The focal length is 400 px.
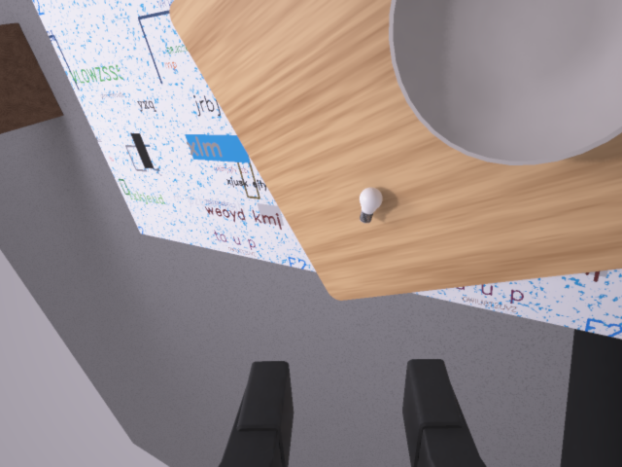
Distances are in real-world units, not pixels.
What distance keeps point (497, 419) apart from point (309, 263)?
1.44 meters

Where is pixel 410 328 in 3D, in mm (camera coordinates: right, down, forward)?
(383, 365, 1517)

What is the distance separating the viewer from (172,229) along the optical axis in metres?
0.61

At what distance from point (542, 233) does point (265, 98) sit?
27.3 centimetres

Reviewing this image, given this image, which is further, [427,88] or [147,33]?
[147,33]

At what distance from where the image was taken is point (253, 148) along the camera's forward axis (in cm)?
43.0

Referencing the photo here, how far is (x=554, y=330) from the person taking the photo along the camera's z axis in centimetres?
117.7

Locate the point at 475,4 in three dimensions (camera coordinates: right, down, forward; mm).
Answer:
(105, -147, 249)

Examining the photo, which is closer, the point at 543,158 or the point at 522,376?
the point at 543,158

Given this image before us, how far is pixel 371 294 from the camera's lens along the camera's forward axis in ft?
1.46

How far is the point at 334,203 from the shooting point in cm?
40.6

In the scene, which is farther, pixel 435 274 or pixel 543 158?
pixel 435 274

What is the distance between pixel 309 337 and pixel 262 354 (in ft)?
1.53

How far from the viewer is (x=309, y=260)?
1.551 ft

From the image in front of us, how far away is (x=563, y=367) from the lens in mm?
1226

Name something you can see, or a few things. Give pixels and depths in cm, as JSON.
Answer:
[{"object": "bulb", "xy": [369, 203], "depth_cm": 35.6}, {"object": "bowl", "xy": [538, 69], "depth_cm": 24.7}]

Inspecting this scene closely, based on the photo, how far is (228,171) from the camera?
0.47 m

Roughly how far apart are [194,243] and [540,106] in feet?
1.57
